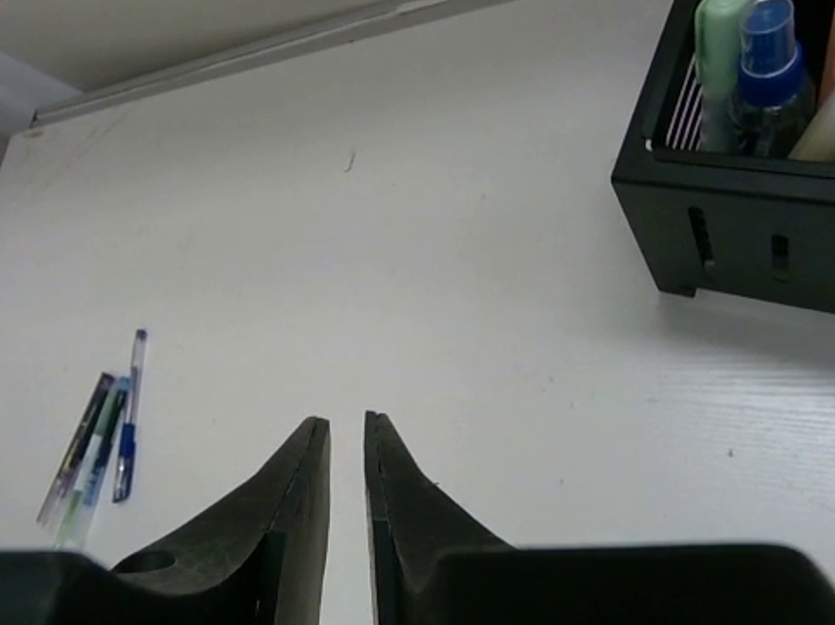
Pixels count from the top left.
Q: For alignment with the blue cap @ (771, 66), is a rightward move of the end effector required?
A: Yes.
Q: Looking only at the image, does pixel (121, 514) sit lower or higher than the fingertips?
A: Lower.
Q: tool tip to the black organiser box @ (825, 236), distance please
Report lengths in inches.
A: 8.5 inches.
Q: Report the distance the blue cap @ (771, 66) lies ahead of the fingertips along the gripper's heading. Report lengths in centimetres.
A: 16.1 centimetres.
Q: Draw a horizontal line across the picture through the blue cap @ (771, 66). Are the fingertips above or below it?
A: Below.
